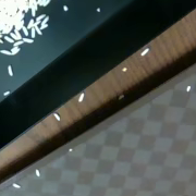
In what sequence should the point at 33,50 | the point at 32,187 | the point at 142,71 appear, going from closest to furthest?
the point at 33,50, the point at 142,71, the point at 32,187

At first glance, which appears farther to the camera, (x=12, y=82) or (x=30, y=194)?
(x=30, y=194)

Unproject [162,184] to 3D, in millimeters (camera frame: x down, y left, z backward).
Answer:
(68, -48, -291)

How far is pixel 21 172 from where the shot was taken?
25.7 centimetres

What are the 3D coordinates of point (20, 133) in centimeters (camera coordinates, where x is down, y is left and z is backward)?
(2.1, 4.6, -20.2)

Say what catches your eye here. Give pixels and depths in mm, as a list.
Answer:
- large brown serving tray (191,134): 275 mm

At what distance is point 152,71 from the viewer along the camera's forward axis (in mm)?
249

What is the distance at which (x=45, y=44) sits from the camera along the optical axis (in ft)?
0.726

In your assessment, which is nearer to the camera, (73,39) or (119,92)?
(73,39)

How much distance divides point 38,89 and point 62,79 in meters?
0.018

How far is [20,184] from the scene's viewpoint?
0.264 m

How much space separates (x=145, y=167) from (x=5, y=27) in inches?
5.84

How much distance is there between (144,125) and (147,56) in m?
0.050

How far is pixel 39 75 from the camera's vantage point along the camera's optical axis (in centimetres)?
22.8

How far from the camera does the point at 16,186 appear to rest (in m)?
0.265

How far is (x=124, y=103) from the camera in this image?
0.256 metres

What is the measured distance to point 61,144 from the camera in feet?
0.846

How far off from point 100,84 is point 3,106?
2.62 inches
